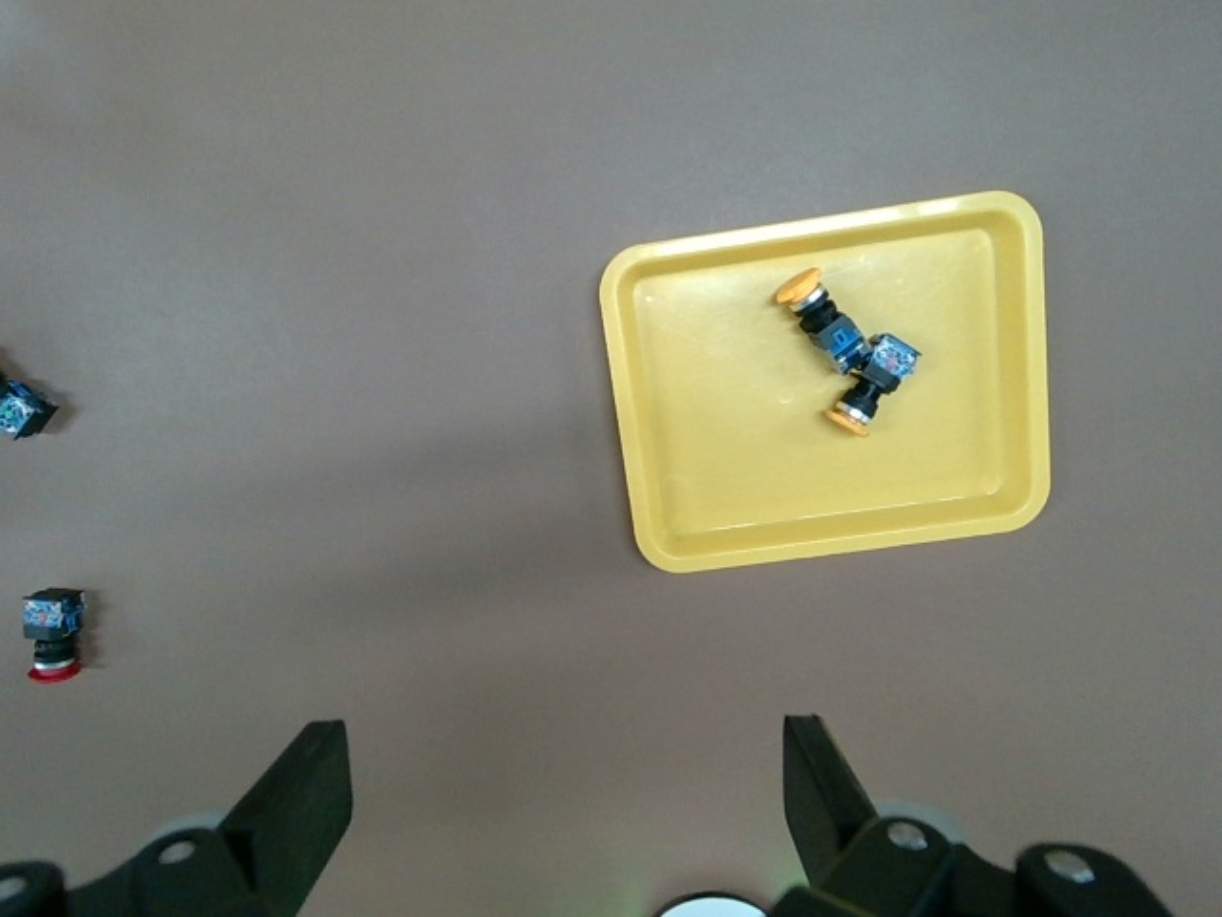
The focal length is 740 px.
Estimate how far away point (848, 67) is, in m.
0.55
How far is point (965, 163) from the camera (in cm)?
55.8
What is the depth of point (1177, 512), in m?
0.61
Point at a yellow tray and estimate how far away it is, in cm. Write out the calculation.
Pixel: (739, 469)
Edges: (619, 416), (1044, 354)
Apparent size = √((1044 − 619)² + (416 − 354)²) = 429 px
Actual size ≈ 33.4 cm
Distance from the camera = focal length × actual size ÷ apparent size = 740 × 33.4 ÷ 429 = 57.6 cm
